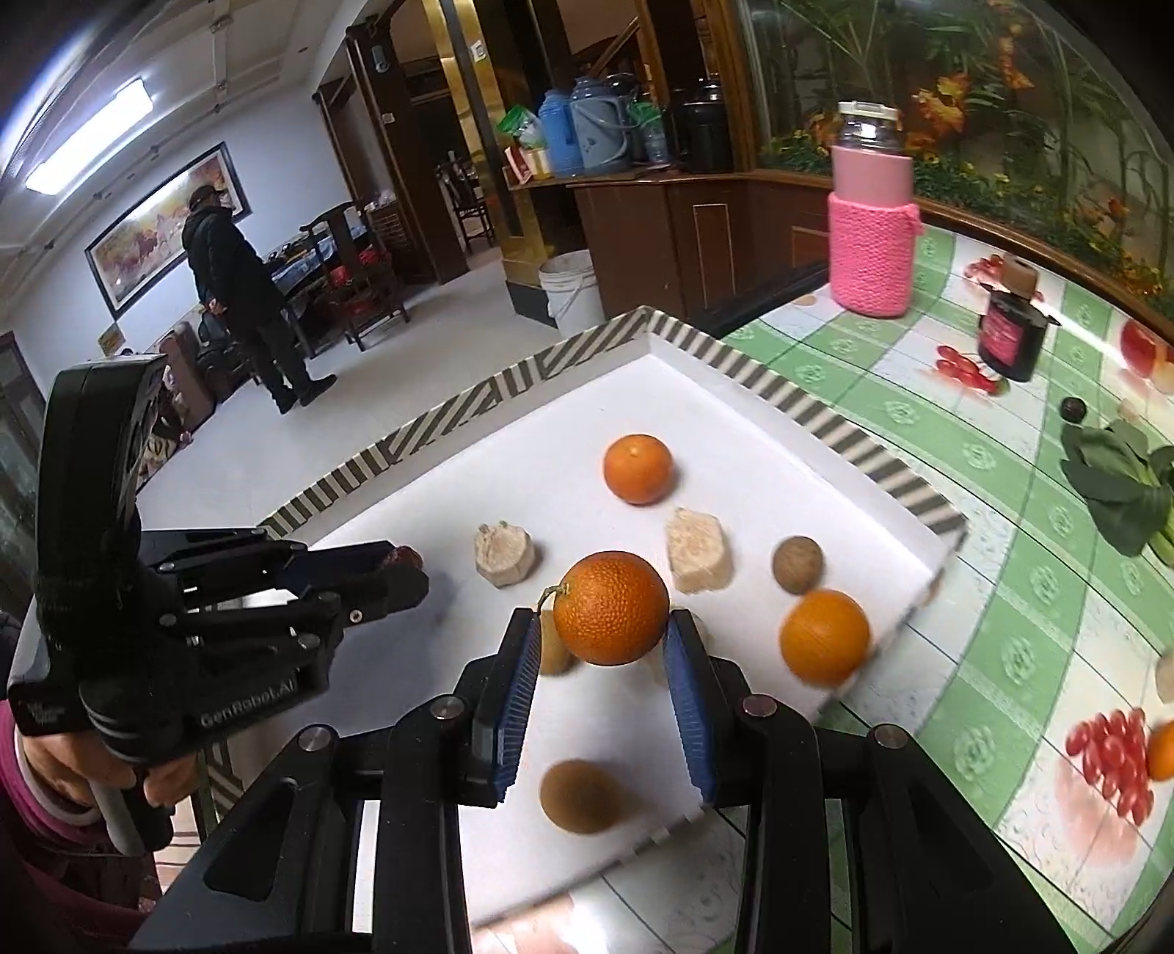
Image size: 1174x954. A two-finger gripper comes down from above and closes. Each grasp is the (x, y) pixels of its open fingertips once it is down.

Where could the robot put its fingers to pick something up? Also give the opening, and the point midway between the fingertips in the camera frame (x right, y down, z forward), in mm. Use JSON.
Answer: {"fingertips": [[567, 859], [601, 736]], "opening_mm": 47, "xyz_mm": [-5, 98, 128]}

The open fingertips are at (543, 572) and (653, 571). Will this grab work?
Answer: No

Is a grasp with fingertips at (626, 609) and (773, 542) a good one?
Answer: No

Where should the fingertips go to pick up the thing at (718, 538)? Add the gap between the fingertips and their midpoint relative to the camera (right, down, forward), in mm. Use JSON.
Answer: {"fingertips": [[641, 559], [751, 549]], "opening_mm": 46, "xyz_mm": [41, 20, 184]}

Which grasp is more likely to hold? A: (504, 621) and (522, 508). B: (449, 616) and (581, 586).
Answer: A

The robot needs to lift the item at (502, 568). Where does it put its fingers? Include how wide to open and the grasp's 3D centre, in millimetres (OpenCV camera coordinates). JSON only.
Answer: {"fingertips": [[462, 587], [555, 534]], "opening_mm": 48, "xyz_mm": [-40, 25, 197]}

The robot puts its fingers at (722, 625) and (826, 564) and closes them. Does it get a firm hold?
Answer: No

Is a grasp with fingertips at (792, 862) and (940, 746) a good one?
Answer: No

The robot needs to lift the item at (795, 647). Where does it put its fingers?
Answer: [[743, 694], [888, 629]]

